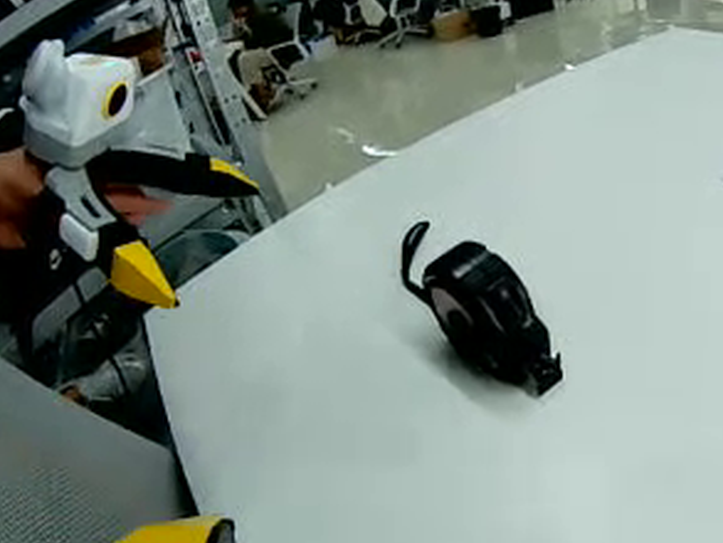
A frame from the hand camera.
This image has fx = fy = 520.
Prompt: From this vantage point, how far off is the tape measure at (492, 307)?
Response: 33.0 centimeters

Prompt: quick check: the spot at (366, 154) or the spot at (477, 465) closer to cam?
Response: The spot at (477, 465)

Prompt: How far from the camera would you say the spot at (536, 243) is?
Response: 47.0 centimeters

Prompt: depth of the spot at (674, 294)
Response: 35.3 centimeters

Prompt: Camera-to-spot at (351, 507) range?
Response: 32.2 centimeters

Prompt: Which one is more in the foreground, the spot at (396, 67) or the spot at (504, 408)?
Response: The spot at (504, 408)

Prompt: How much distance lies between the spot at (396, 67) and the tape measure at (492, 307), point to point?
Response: 453.6 centimeters

